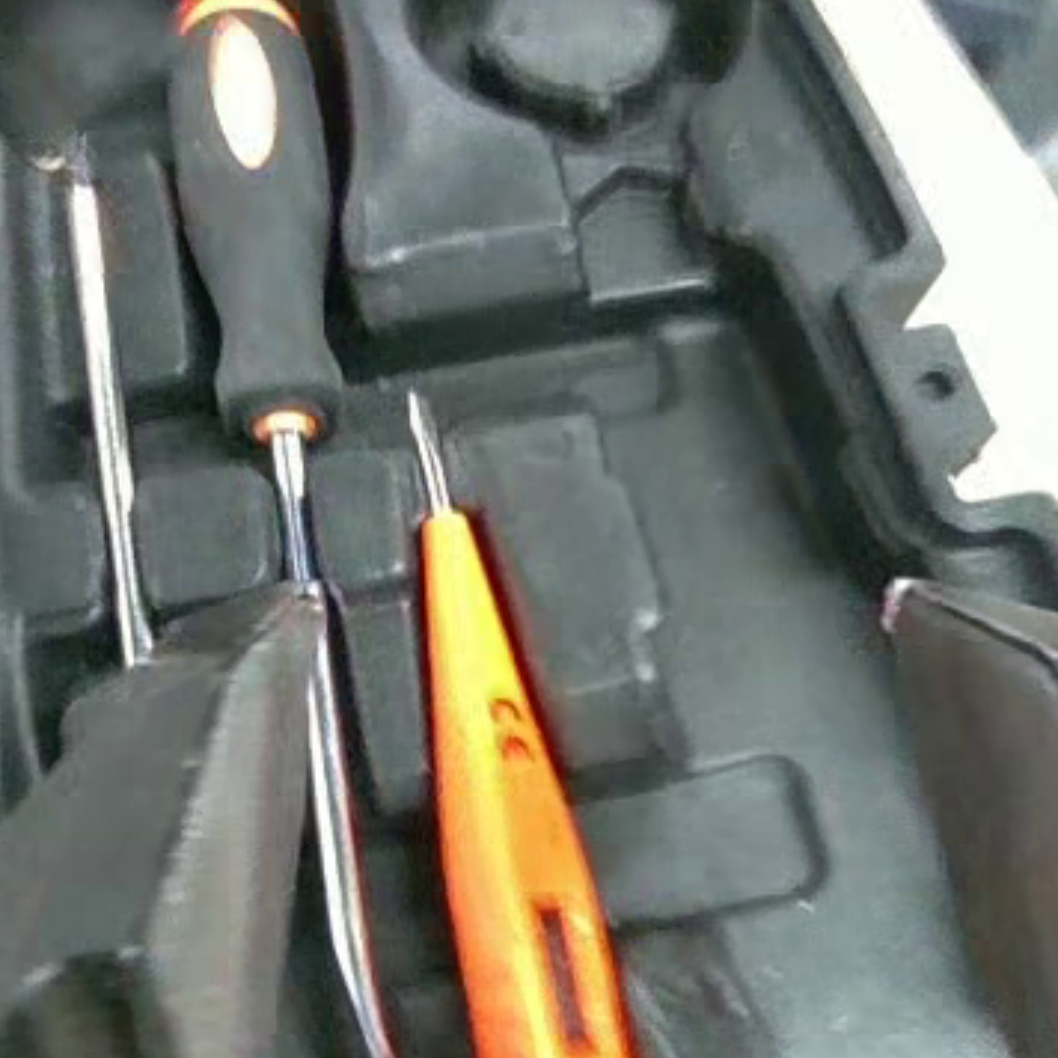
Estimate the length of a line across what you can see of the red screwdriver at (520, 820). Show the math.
True size ≈ 1.6 cm
Opposite edges: (439, 837), (570, 811)
Apparent size = √((570 - 439)² + (837 - 811)²) = 134 px
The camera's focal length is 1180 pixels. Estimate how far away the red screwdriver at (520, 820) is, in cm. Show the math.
Depth = focal length · true size / apparent size = 1180 · 1.6 / 134 = 14.1 cm
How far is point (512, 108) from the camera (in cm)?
19.4
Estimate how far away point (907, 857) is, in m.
0.154
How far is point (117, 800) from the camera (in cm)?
9.3
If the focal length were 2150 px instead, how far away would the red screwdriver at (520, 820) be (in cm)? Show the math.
Depth = focal length · true size / apparent size = 2150 · 1.6 / 134 = 25.7 cm
